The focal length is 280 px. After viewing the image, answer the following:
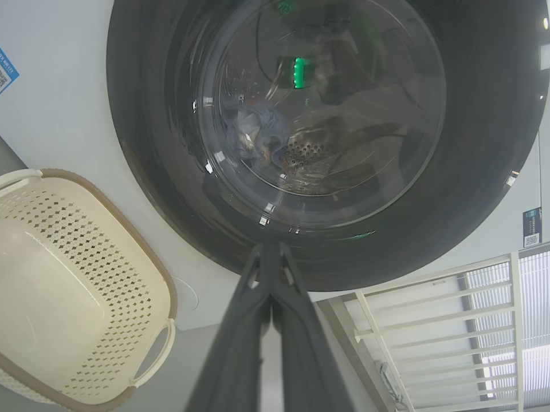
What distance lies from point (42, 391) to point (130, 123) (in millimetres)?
315

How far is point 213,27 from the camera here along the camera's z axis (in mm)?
322

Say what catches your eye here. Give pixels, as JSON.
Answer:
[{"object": "clothes", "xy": [255, 128]}]

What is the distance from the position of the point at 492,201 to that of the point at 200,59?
1.270ft

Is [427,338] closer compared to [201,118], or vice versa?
[201,118]

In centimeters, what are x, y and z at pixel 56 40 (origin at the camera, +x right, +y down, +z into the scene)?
(-26.8, -20.5, 34.2)

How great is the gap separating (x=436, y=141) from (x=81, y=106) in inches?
18.14

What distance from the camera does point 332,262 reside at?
0.41 meters

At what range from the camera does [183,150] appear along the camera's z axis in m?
0.36

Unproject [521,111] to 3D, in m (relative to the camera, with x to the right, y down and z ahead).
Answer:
(0.252, -0.097, 0.275)

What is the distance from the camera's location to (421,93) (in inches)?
12.44

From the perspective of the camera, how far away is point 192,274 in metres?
0.51

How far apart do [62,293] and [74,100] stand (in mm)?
306

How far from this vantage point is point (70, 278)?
46.8cm

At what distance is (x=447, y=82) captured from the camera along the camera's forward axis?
0.983ft

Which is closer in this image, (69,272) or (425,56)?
(425,56)

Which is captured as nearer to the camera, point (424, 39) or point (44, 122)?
point (424, 39)

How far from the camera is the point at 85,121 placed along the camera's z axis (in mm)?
389
